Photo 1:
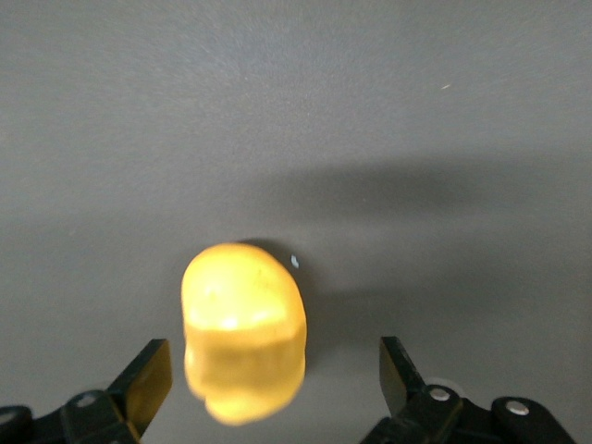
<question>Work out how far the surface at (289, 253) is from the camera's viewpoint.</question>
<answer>~7.6 inches.</answer>
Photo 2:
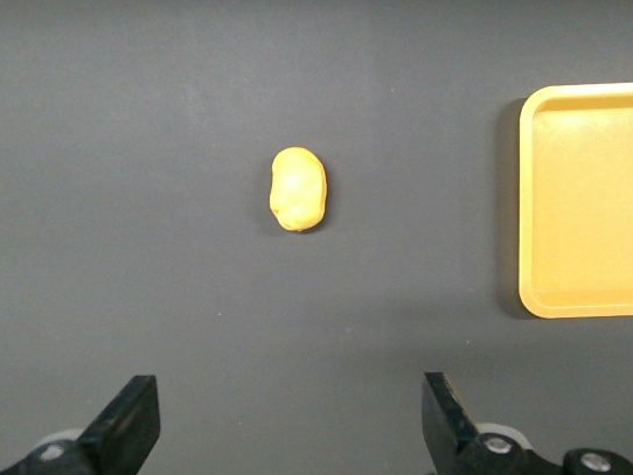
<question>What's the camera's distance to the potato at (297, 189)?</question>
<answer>~19.6 inches.</answer>
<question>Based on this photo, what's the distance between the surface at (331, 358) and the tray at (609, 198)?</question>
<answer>~15.0 inches.</answer>
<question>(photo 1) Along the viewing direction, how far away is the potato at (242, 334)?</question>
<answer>~6.4 inches.</answer>
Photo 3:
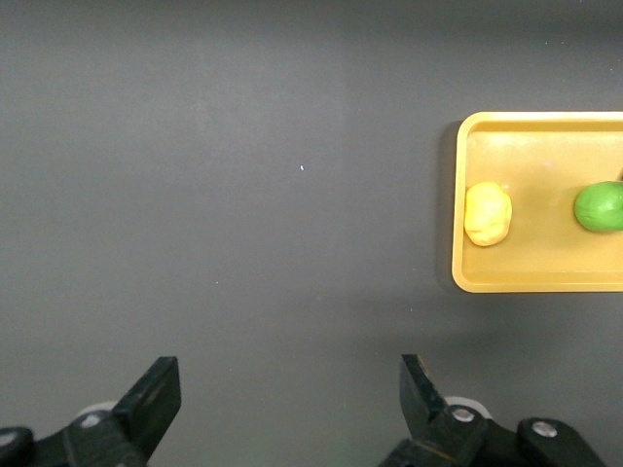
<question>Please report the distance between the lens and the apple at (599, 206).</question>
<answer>~20.8 inches.</answer>
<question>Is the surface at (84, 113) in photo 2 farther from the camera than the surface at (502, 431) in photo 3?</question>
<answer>Yes.</answer>
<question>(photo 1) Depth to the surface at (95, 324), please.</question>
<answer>~8.3 inches.</answer>
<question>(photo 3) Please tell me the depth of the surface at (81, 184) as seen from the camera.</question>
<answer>~22.3 inches.</answer>
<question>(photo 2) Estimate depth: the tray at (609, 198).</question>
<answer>~20.7 inches.</answer>
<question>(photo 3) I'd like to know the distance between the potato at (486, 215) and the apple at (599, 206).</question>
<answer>~6.2 inches.</answer>
